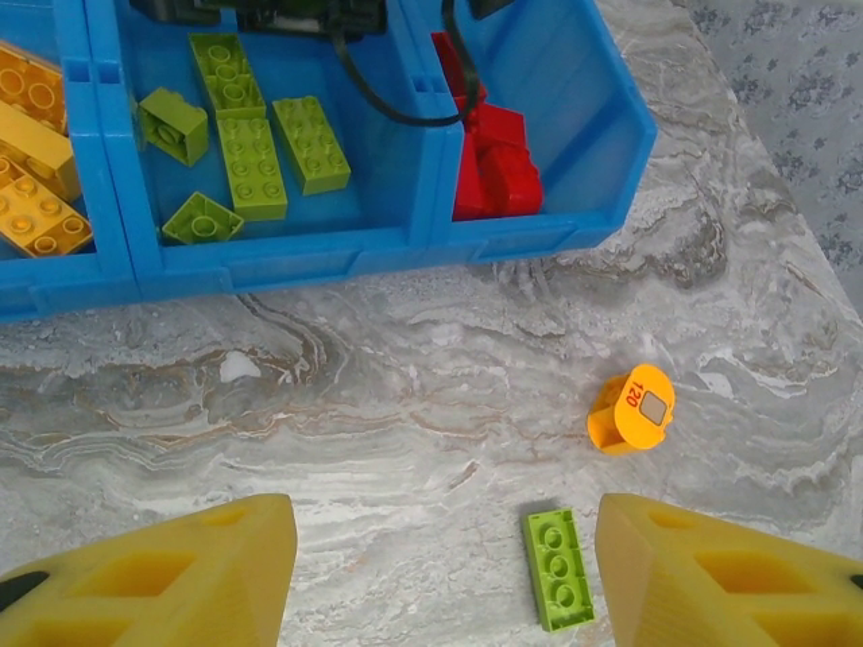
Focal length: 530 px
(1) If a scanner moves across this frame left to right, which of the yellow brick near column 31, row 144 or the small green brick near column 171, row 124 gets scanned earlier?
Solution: the yellow brick
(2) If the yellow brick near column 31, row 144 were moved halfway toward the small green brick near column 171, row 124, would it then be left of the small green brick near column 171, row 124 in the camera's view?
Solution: yes
